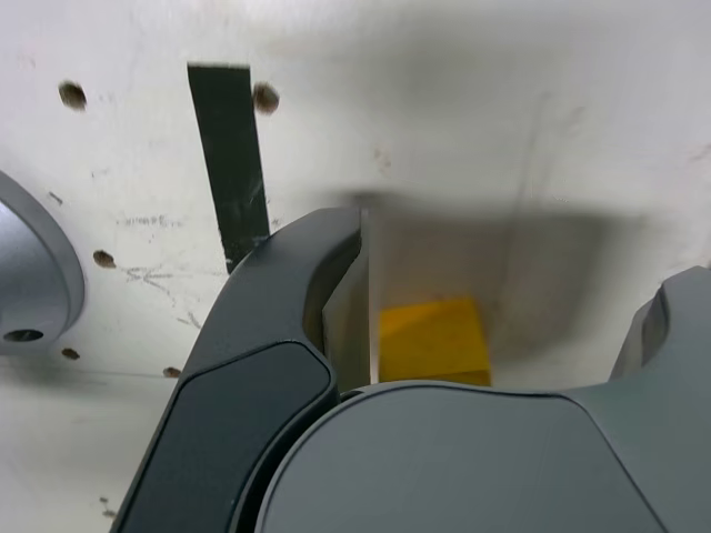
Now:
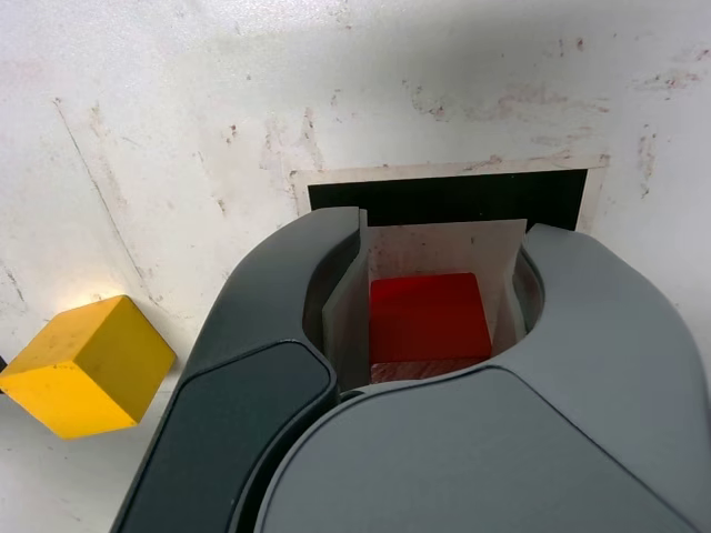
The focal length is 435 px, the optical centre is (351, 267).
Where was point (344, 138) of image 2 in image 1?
out of view
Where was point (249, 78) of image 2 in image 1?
out of view
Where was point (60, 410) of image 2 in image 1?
hidden
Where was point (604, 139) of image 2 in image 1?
out of view
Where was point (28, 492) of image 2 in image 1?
hidden
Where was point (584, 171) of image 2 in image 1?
out of view
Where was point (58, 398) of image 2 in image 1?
hidden
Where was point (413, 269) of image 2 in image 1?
out of view
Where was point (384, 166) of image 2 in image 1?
out of view
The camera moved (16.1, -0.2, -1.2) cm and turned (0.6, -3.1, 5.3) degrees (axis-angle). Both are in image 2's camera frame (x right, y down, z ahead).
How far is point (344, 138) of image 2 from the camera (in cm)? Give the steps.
In image 1: out of view, so can't triangulate
Depth ≈ 14.6 cm
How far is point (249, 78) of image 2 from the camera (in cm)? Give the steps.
In image 1: out of view, so can't triangulate
Depth ≈ 13.6 cm
